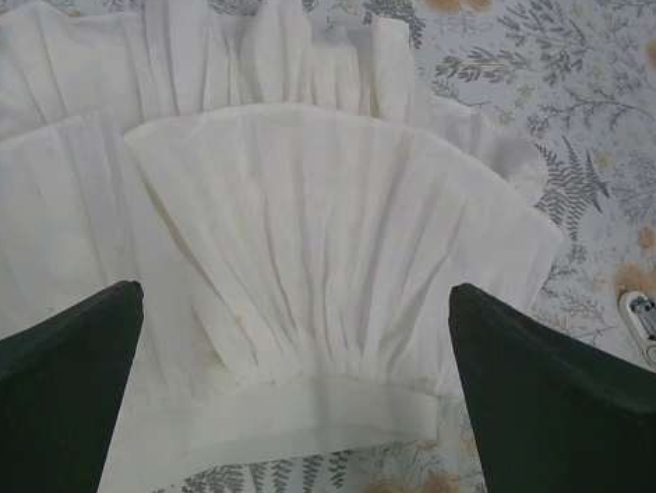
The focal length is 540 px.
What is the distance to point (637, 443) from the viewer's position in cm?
6.9

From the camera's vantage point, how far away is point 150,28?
0.37m

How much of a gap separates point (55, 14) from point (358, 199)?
9.40 inches

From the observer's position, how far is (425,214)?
1.253ft

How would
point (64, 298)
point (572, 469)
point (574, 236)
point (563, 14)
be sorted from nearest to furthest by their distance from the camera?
point (572, 469), point (64, 298), point (574, 236), point (563, 14)

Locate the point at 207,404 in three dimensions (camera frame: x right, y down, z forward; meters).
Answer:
(-0.070, 0.090, 0.313)

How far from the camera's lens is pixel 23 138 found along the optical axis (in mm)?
314

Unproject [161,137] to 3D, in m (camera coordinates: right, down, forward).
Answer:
(-0.103, -0.067, 0.327)

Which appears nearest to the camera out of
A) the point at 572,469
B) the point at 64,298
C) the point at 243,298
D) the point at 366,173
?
the point at 572,469

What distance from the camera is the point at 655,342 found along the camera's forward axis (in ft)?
1.51

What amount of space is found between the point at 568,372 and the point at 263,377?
25.3 cm

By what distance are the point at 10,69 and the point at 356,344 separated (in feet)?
0.94

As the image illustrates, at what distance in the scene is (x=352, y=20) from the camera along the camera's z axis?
449 millimetres

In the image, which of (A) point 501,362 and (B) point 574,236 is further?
(B) point 574,236

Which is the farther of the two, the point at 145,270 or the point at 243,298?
the point at 243,298

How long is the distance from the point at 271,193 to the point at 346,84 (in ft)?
0.37

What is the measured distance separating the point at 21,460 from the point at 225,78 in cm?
32.6

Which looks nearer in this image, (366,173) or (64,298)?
(64,298)

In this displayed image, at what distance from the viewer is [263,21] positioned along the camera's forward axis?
370mm

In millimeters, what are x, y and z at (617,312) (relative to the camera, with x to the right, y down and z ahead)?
(247, 56, 474)

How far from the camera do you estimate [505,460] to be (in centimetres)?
11.2

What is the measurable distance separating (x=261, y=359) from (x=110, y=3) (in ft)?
0.91

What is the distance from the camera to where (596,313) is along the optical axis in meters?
0.47
